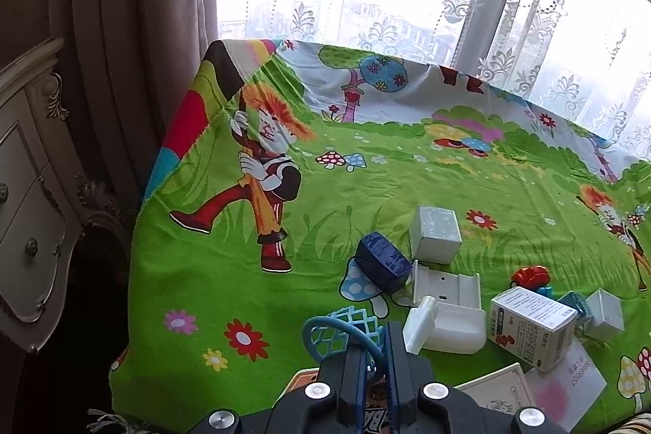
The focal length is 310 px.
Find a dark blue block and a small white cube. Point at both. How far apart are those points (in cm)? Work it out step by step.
Dark blue block: pixel (384, 265), depth ≈ 25.8 cm
Small white cube: pixel (435, 237), depth ≈ 27.9 cm
Offset across the image ≈ 5.2 cm
Depth offset = 27.9 - 25.8 = 2.1 cm
Total distance = sqrt(offset across the image^2 + depth offset^2) = sqrt(5.2^2 + 2.1^2) = 5.6 cm
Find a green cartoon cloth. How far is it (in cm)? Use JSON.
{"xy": [294, 150], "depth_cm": 37.6}
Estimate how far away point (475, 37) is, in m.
0.57
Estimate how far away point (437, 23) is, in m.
0.55
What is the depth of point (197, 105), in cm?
24.5
